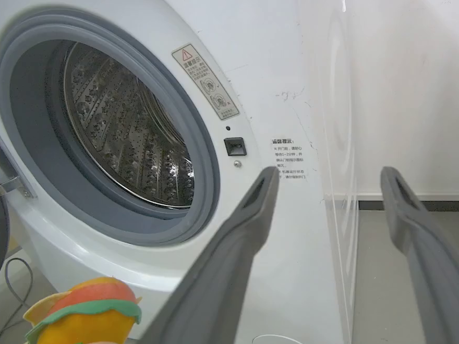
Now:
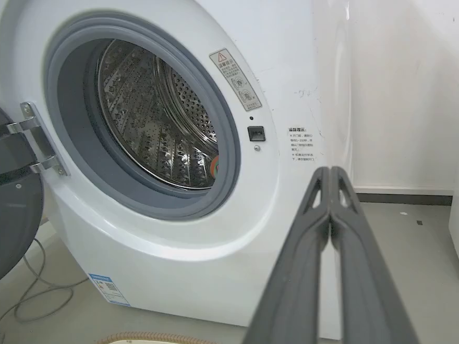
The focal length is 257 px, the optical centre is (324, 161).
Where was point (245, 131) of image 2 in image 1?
[222, 143]
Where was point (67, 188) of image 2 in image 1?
[35, 211]
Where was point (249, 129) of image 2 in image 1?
[226, 141]
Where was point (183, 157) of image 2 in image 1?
[171, 169]
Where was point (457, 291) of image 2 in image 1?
out of view
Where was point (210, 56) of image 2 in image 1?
[173, 53]
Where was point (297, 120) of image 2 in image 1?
[282, 129]
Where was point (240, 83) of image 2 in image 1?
[211, 86]
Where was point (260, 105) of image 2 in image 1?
[236, 112]
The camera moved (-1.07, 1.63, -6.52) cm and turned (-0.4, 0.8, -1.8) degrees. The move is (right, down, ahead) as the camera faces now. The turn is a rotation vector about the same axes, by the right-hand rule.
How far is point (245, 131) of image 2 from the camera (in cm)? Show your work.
Match in image 1: (222, 143)
Lens distortion: small
Without the rotation = (222, 143) rotated by (0.4, -0.8, 1.8) degrees = (218, 138)
Disparity in x = 218 − 245 = -27 px
Pixels from centre = 218 − 324 = -106 px
Depth = (focal length × move right − pixels from centre × move ahead) / disparity = (257 × (-1.07) − (-106) × (-6.52)) / (-27) = (-274.99 − 691.12) / (-27) = -966.11 / (-27) = 35.8 cm
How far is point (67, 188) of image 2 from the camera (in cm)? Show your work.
Match in image 1: (35, 211)
Lens distortion: too large to triangulate
Depth ≈ 48.3 cm
